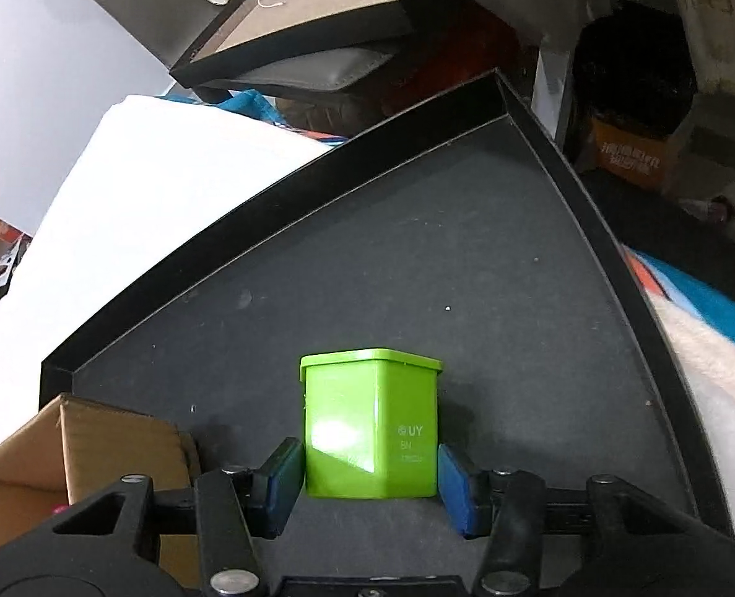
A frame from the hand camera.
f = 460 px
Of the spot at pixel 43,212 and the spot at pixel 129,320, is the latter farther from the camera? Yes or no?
No
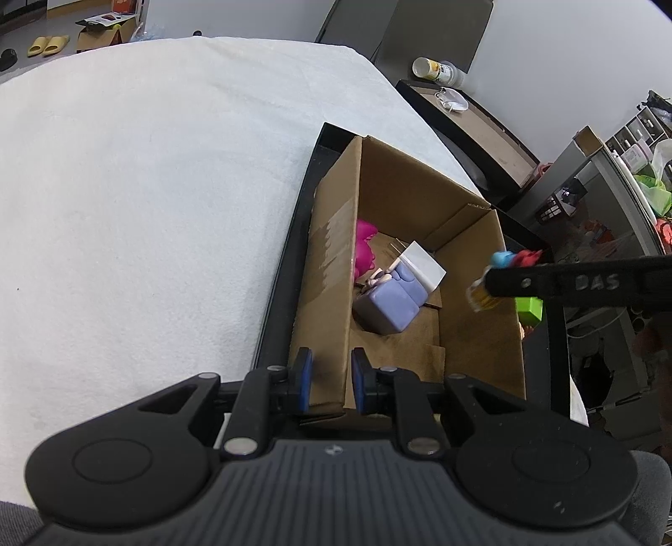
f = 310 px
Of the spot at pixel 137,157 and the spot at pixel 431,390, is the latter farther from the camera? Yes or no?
No
